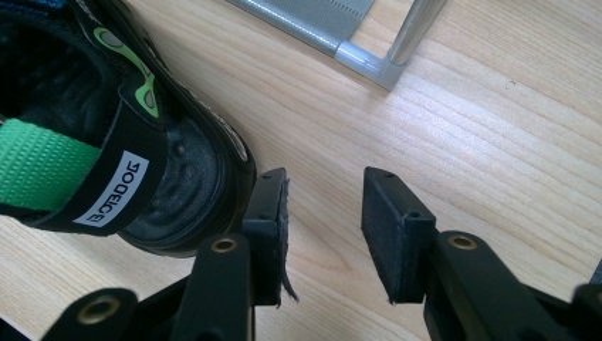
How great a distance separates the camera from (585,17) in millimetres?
166

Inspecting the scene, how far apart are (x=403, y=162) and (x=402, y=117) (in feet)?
0.080

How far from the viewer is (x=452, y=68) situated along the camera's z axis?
166 mm

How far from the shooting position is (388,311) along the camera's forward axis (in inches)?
6.02

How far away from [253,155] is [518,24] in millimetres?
161

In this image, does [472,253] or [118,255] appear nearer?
[472,253]

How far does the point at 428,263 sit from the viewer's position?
75 mm

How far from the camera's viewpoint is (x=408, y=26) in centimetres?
11.4

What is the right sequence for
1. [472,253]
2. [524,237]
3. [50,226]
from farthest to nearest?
[524,237] → [50,226] → [472,253]

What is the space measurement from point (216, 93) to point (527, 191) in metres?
0.172

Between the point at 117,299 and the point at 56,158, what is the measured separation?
0.042m

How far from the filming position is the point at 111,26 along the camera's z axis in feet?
0.482

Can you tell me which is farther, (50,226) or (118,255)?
(118,255)

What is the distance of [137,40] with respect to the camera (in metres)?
0.151

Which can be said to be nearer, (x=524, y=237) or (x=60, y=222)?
(x=60, y=222)

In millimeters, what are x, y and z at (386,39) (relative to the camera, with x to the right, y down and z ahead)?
(48, -72, 169)

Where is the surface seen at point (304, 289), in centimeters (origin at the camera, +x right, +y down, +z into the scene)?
(0.2, 6.0, 15.6)

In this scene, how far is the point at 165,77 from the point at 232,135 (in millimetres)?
41

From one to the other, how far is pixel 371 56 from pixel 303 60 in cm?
3.7

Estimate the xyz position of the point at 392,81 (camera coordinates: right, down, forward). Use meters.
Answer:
(0.047, -0.045, 0.156)

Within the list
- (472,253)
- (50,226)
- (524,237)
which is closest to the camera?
(472,253)

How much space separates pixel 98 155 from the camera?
82 mm

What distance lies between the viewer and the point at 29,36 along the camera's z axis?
0.154 m
